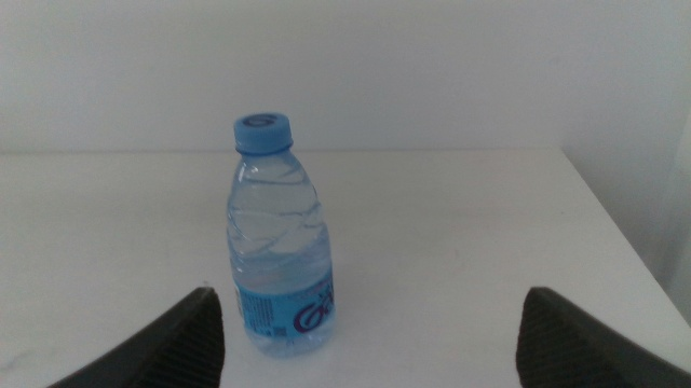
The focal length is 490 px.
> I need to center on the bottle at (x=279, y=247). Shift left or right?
left
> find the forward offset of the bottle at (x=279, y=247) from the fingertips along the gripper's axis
about 0.158 meters
